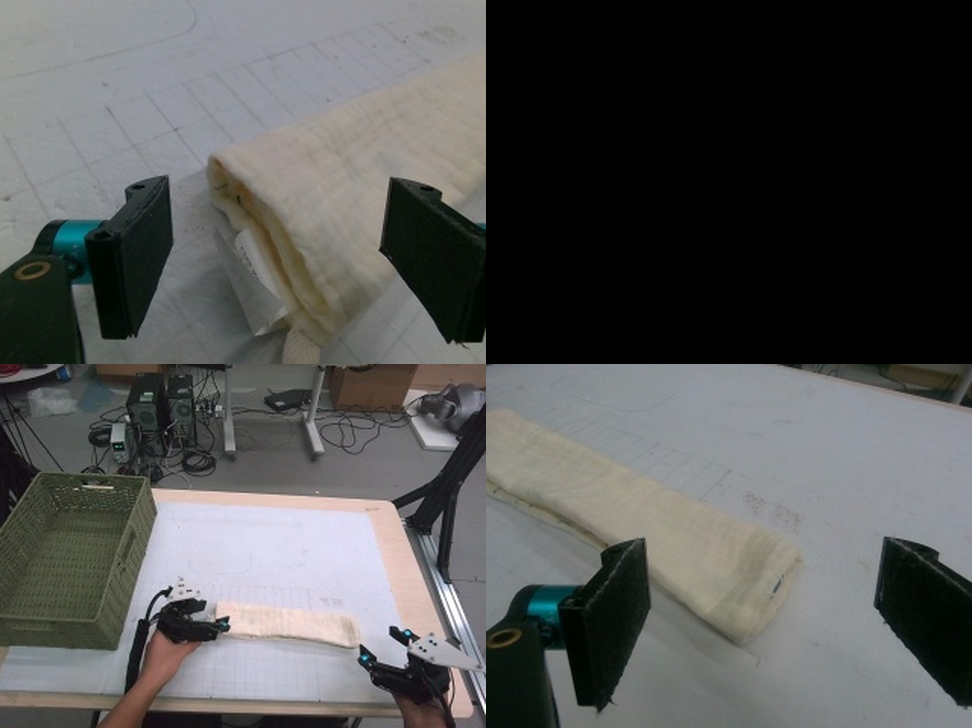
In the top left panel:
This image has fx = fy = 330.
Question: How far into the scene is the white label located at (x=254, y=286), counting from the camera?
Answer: 9.6 centimetres

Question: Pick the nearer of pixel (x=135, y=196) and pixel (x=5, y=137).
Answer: Pixel (x=135, y=196)

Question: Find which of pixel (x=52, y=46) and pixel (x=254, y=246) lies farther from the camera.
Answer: Pixel (x=52, y=46)

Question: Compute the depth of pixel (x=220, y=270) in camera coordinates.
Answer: 11.4 centimetres

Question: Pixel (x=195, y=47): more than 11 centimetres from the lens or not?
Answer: Yes

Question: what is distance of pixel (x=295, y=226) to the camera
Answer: 9.9 centimetres

